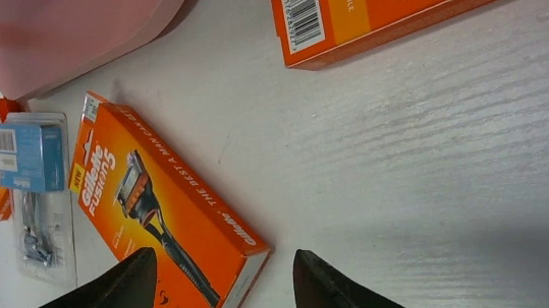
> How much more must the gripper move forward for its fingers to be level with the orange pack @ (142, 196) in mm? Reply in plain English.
The orange pack @ (142, 196): 100 mm.
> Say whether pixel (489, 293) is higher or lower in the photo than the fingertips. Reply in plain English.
In the photo, pixel (489, 293) appears lower than the fingertips.
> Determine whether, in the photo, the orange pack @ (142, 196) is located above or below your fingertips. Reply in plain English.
In the photo, the orange pack @ (142, 196) is above the fingertips.
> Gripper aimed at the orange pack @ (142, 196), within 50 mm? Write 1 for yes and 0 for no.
0
